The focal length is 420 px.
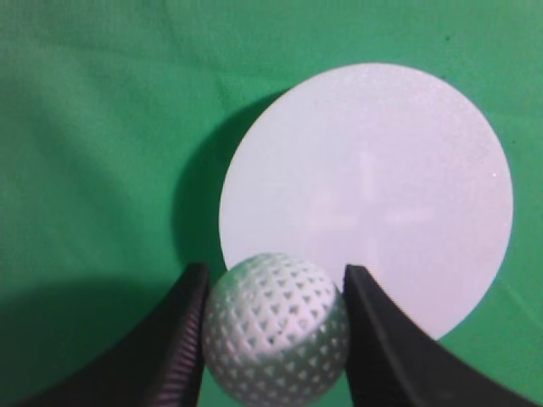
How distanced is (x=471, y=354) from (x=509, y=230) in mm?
54

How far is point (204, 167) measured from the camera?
177mm

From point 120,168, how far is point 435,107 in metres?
0.132

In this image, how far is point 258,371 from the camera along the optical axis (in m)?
0.090

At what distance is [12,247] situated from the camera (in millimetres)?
184

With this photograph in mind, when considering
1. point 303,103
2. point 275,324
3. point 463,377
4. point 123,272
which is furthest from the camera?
point 123,272

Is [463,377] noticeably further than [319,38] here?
No

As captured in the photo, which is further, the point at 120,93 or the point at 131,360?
the point at 120,93

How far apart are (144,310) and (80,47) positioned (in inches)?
4.55

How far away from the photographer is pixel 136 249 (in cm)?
18.1

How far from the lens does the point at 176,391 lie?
7.5 centimetres

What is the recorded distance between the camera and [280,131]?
0.529 ft

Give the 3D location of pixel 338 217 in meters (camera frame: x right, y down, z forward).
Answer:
(0.027, 0.011, 0.168)

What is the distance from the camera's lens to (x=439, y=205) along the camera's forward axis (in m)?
0.168

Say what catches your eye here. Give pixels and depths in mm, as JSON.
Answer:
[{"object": "table", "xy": [94, 153], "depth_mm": 179}, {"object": "ball", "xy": [276, 326], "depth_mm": 92}, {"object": "plate", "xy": [382, 187], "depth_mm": 167}]

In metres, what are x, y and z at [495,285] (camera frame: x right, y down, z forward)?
(0.092, 0.039, 0.173)

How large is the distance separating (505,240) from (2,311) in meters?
0.216

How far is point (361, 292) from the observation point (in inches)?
3.93
